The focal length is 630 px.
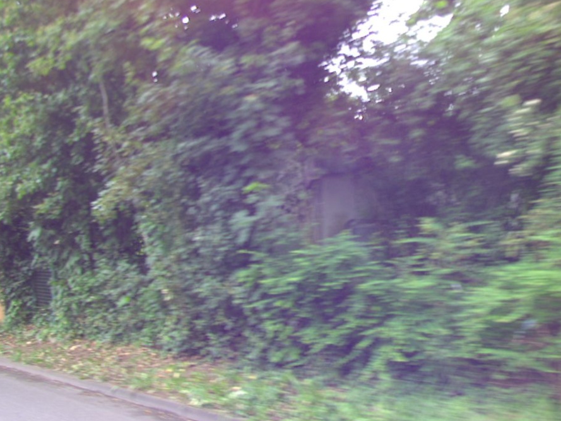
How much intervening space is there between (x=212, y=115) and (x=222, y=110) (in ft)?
0.38

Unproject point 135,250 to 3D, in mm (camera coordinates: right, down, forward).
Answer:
(-2019, 554, 9105)

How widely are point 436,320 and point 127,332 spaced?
4.84 metres

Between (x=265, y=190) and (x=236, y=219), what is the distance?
0.60 metres

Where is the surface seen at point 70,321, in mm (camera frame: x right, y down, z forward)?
(-3049, 1593, 9487)

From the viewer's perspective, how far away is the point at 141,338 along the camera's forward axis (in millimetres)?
8027

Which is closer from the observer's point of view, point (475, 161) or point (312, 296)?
point (312, 296)

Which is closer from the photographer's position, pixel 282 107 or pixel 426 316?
pixel 426 316

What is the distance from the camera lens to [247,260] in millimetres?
6553

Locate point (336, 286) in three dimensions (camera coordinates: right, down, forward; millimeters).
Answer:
(487, 631, 5343)

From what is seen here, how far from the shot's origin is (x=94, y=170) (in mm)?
8705

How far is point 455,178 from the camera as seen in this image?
279 inches

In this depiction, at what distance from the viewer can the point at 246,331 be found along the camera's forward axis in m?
6.81

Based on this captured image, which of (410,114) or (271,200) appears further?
(410,114)

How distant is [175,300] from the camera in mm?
6822

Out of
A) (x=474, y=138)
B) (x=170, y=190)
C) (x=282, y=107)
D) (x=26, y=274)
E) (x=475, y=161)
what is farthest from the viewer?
(x=26, y=274)

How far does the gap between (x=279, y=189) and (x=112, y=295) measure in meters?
2.98

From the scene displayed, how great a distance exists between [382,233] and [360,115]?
1371mm

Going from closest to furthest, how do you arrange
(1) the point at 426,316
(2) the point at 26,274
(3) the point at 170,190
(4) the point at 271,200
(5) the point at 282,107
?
(1) the point at 426,316 → (4) the point at 271,200 → (5) the point at 282,107 → (3) the point at 170,190 → (2) the point at 26,274

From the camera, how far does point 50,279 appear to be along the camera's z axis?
11.6 meters

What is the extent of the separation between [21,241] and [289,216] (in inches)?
247

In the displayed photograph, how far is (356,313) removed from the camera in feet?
17.6

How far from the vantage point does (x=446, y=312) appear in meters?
4.85
